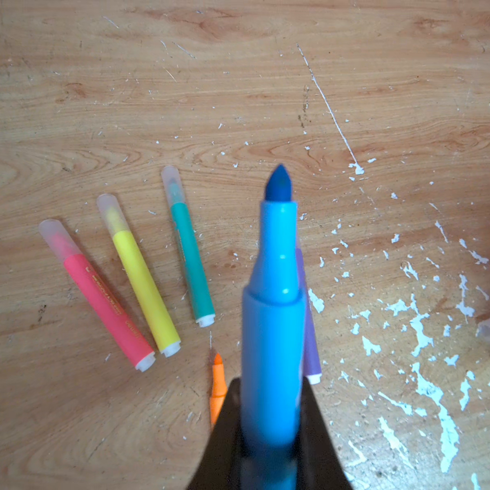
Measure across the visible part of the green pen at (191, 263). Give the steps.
True size ≈ 13.6 cm
Edges: (167, 166), (207, 326)
Size in the image = √((207 - 167)² + (326 - 166)²) = 165 px
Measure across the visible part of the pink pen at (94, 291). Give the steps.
True size ≈ 13.7 cm
Edges: (43, 221), (149, 366)
Size in the image = √((149 - 43)² + (366 - 221)²) = 180 px
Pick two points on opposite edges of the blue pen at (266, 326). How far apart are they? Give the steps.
True size ≈ 1.4 cm
Edges: (242, 325), (304, 329)
Size in the image = √((304 - 242)² + (329 - 325)²) = 62 px
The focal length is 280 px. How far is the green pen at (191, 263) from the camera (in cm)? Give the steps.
Distance = focal length × true size / size in the image = 280 × 13.6 / 165 = 23.1 cm
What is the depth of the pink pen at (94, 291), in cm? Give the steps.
Distance = focal length × true size / size in the image = 280 × 13.7 / 180 = 21.3 cm
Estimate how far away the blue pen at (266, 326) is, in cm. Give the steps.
Distance = focal length × true size / size in the image = 280 × 1.4 / 62 = 6.3 cm
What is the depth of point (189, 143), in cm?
27.4
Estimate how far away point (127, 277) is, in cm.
22.3
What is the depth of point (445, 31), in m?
0.395
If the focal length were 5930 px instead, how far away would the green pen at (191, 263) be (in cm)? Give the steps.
Distance = focal length × true size / size in the image = 5930 × 13.6 / 165 = 488.8 cm
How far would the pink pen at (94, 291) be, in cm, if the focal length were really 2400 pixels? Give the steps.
Distance = focal length × true size / size in the image = 2400 × 13.7 / 180 = 182.7 cm
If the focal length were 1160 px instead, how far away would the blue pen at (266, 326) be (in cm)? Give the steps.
Distance = focal length × true size / size in the image = 1160 × 1.4 / 62 = 26.2 cm
